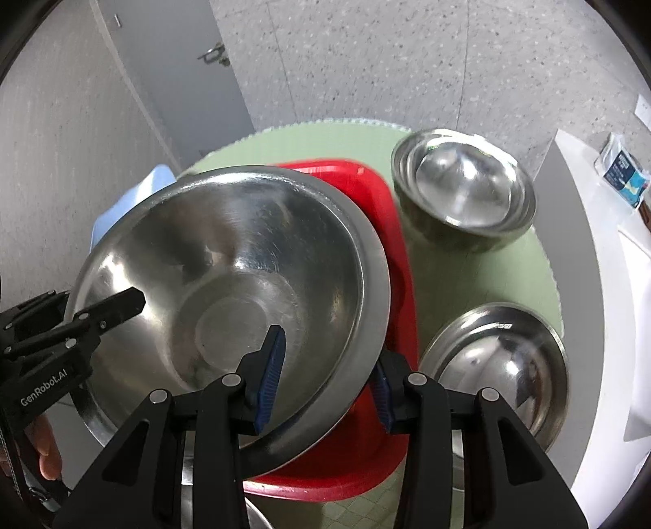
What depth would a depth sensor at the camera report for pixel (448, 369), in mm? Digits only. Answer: 168
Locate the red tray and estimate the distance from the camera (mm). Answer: (378, 196), 184mm
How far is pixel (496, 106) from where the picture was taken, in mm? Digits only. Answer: 478
